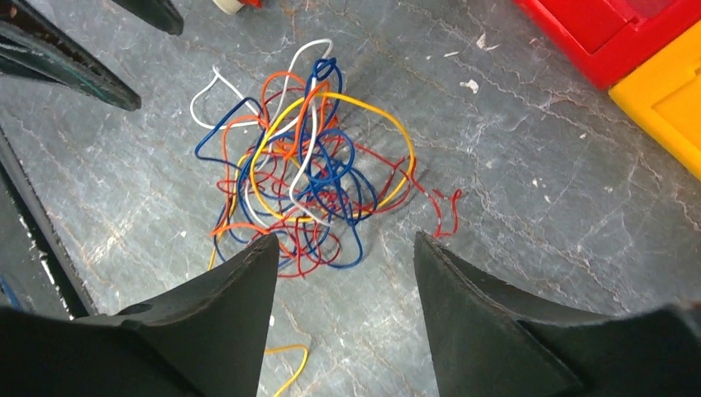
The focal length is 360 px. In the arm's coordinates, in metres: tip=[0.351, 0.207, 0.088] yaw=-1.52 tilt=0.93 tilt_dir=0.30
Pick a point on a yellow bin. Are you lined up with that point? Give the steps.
Yellow bin: pixel (655, 94)
Where the gripper would land if lowered straight down: (387, 227)
Gap right in the picture ≈ 0.121 m
Gap up in the picture ≈ 0.059 m
Picture right, in the arm's axes = (cos(yaw), sin(yaw)) = (cos(-1.52), sin(-1.52)) = (0.051, -0.999)
Picture up, in the arm's axes = (-sin(yaw), cos(yaw)) = (0.999, 0.051)
Move = gap right × picture right + gap up × picture up = 0.121 × (0.051, -0.999) + 0.059 × (0.999, 0.051) = (0.065, -0.118) m
New position = tip + move = (0.351, 0.207) + (0.065, -0.118) = (0.416, 0.089) m
Length of the move = √(0.065² + (-0.118)²) = 0.135 m
Lined up (within 0.02 m)? 0.135 ≥ 0.02, so no
